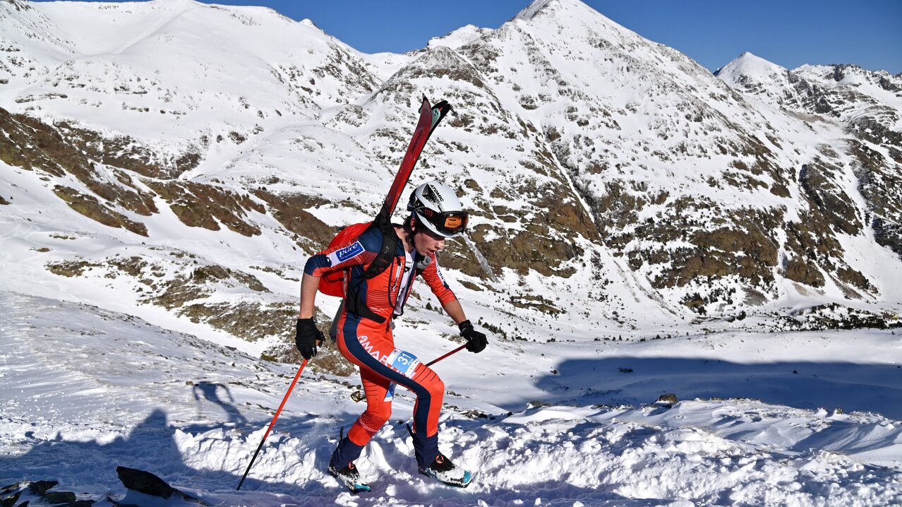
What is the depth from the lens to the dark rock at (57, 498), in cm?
406.8
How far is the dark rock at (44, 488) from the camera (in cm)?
429.7
